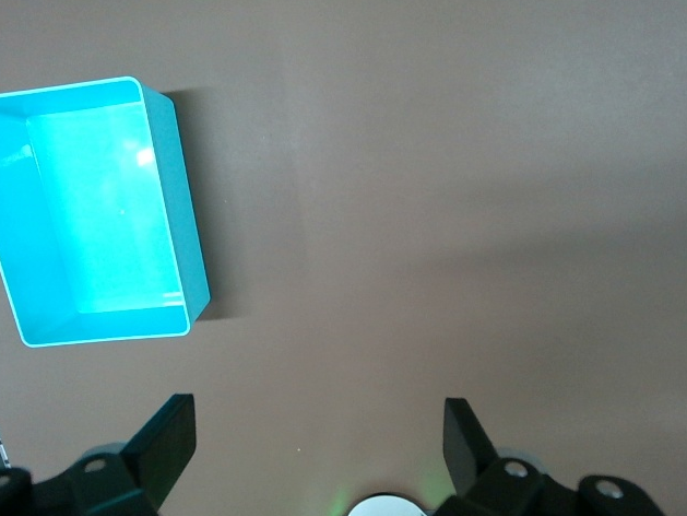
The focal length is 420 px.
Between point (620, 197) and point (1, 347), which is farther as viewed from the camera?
point (1, 347)

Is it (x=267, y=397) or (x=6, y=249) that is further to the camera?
(x=267, y=397)

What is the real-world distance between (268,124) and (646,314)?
612 mm

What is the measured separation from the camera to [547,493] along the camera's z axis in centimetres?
10.0

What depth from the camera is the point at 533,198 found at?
1.920ft

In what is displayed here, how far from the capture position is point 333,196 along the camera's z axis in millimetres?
604

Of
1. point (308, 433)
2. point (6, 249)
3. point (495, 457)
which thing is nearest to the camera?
point (495, 457)

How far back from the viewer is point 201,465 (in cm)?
72.8

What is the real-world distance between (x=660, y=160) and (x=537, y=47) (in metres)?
0.226

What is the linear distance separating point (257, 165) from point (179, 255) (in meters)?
0.164

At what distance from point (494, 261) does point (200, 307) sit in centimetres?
42.9

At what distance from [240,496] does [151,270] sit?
426 millimetres

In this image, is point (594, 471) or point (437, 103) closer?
point (437, 103)

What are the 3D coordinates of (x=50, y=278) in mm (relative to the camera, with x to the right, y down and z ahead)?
(-439, 30, 632)

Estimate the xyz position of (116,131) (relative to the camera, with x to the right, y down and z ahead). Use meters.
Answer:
(-0.325, -0.181, 0.606)

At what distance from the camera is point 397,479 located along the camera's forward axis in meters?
0.707

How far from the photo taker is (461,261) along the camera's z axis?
613 mm

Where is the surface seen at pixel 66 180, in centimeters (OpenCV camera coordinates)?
(-41.2, -11.4, 62.7)

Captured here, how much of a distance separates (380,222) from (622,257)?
34.8 cm

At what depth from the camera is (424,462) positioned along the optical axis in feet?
2.284

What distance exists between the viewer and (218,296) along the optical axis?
65.3cm

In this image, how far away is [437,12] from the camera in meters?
0.540

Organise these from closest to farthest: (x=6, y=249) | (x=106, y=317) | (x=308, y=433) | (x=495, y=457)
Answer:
(x=495, y=457) < (x=6, y=249) < (x=106, y=317) < (x=308, y=433)
